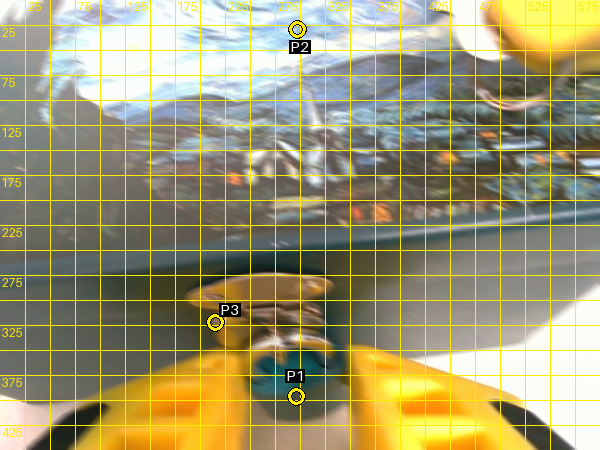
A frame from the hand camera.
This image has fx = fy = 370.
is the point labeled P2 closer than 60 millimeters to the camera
No.
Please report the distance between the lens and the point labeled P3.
80 millimeters.
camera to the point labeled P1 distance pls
89 millimeters.
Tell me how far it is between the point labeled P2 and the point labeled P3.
73 millimeters.
